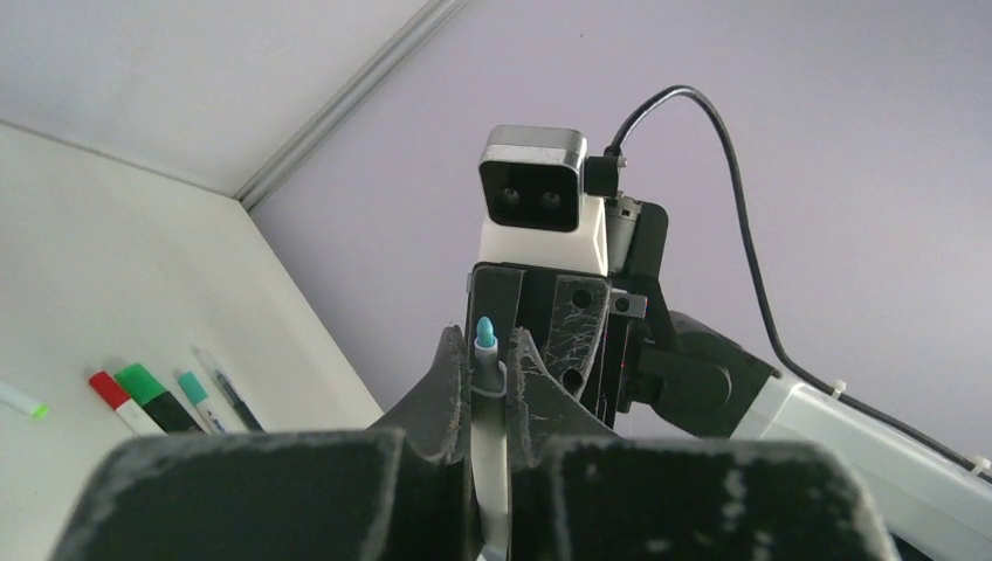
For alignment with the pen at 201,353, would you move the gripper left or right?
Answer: Looks like left.
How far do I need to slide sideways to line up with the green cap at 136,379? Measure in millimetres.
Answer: Estimate: 281 mm to the left.
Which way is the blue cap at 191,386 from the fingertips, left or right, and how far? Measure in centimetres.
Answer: From here, 26.9 cm to the left.
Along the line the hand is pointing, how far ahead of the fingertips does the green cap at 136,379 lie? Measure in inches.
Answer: Around 4.3 in forward.
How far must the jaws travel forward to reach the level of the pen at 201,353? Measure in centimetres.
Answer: 17.5 cm ahead.
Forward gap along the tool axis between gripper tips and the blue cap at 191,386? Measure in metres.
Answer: The blue cap at 191,386 is 0.129 m ahead.
